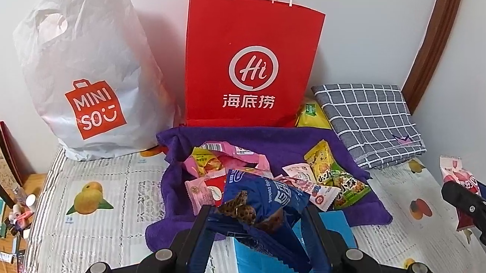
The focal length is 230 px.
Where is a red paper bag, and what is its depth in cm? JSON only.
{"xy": [250, 50], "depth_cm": 34.0}
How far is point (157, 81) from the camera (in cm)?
34.5
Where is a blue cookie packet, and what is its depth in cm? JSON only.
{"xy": [258, 212], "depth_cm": 11.4}
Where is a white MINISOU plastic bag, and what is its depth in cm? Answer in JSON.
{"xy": [93, 76], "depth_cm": 24.8}
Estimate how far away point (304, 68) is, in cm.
38.9
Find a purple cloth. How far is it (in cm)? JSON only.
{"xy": [283, 147], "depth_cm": 46.2}
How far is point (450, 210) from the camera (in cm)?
39.6
